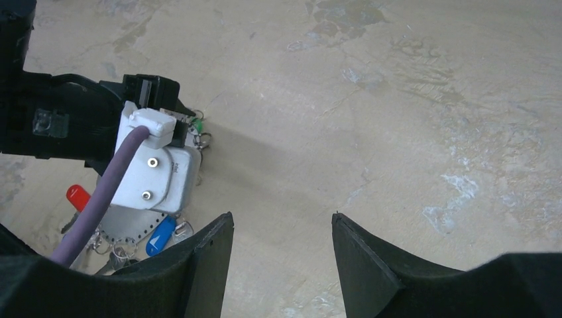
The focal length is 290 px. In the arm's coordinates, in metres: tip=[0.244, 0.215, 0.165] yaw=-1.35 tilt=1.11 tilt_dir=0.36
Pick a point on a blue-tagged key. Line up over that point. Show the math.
Blue-tagged key: at (160, 236)
Where the gripper would land: (322, 228)
Offset right in the picture ≈ -0.184 m
Offset up in the picture ≈ -0.008 m
Picture right, in the arm's axes = (cos(yaw), sin(yaw)) = (cos(-1.35), sin(-1.35)) = (0.219, -0.976)
Picture up, in the arm's axes = (-sin(yaw), cos(yaw)) = (0.976, 0.219)
Move = offset right × picture right + offset up × picture up = -0.184 × (0.219, -0.976) + (-0.008) × (0.976, 0.219) = (-0.048, 0.178) m
New position = tip + move = (0.244, 0.215) + (-0.048, 0.178) = (0.196, 0.393) m
Length of the move = √((-0.048)² + 0.178²) = 0.184 m
Lined up before the move (within 0.02 m)? 0.184 ≥ 0.02, so no
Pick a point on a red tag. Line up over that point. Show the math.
Red tag: at (77, 195)
Where the gripper would land: (322, 228)
Offset right in the picture ≈ -0.315 m
Offset up in the picture ≈ 0.045 m
Picture right, in the arm's axes = (cos(yaw), sin(yaw)) = (cos(-1.35), sin(-1.35)) = (0.219, -0.976)
Picture up, in the arm's axes = (-sin(yaw), cos(yaw)) = (0.976, 0.219)
Move = offset right × picture right + offset up × picture up = -0.315 × (0.219, -0.976) + 0.045 × (0.976, 0.219) = (-0.025, 0.317) m
New position = tip + move = (0.244, 0.215) + (-0.025, 0.317) = (0.219, 0.532) m
Length of the move = √((-0.025)² + 0.317²) = 0.318 m
Lined up before the move (within 0.02 m)? 0.318 ≥ 0.02, so no
